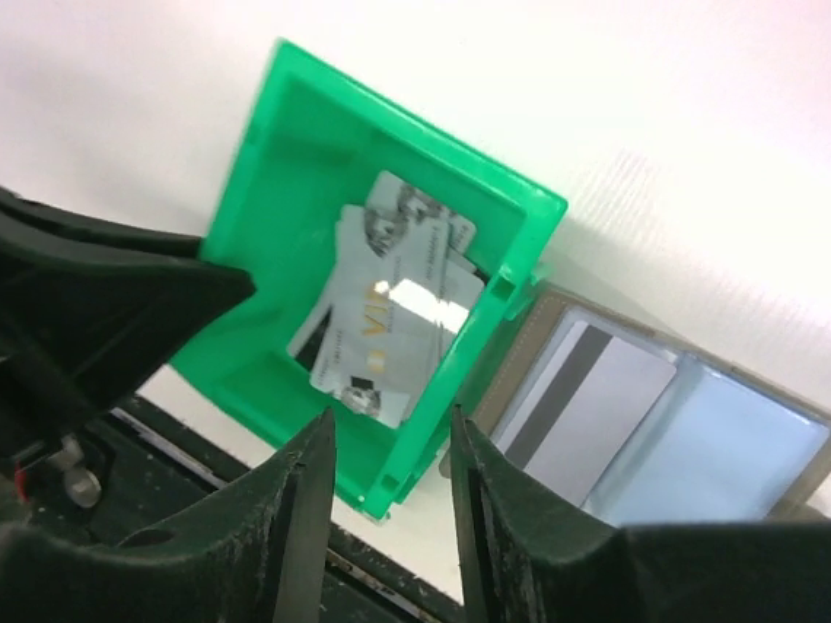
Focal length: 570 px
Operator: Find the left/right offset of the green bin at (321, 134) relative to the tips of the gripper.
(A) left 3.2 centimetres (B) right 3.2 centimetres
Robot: (A) left 3.2 centimetres
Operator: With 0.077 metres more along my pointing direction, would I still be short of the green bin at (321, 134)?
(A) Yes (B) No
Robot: (A) Yes
